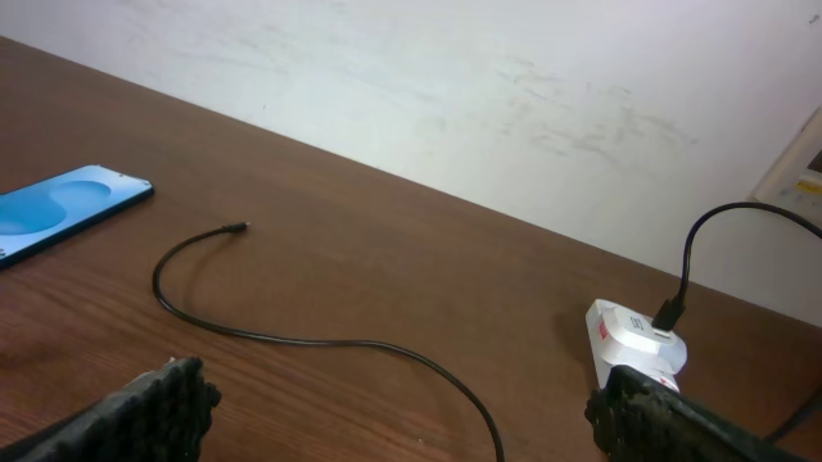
- distance, fingertips to the white adapter at (629, 344): 31.3 cm
- lateral correction for the phone at (67, 203): Left
